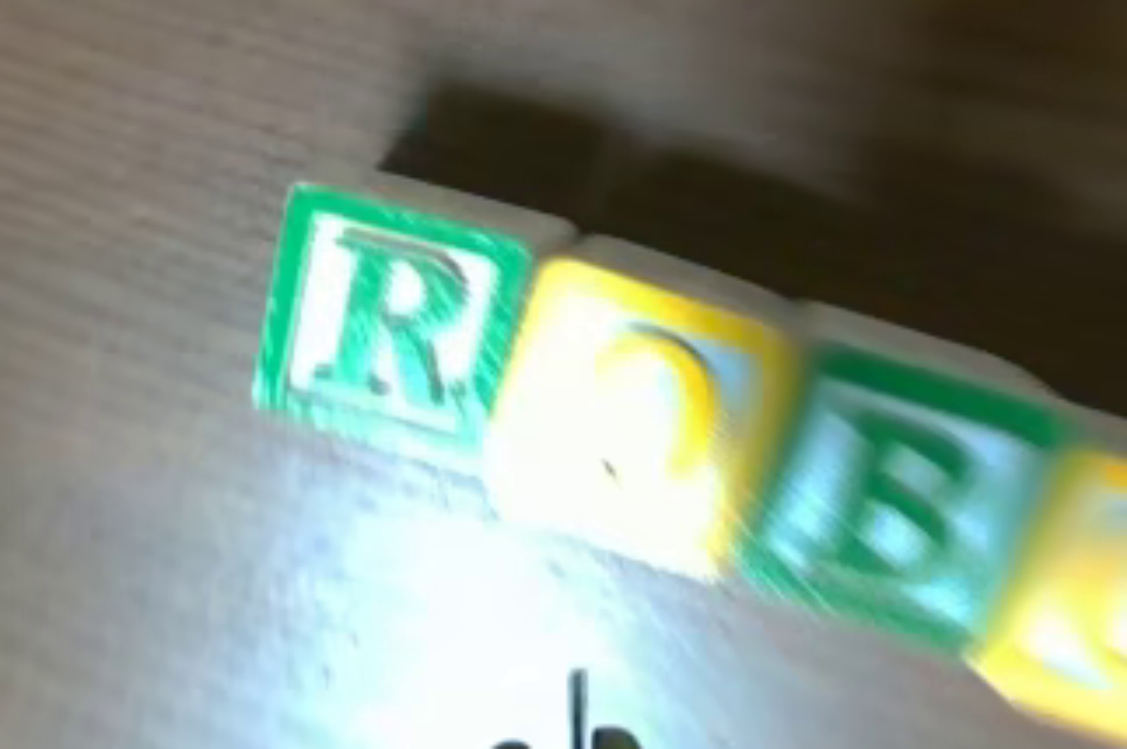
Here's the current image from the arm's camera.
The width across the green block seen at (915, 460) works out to 28 mm.
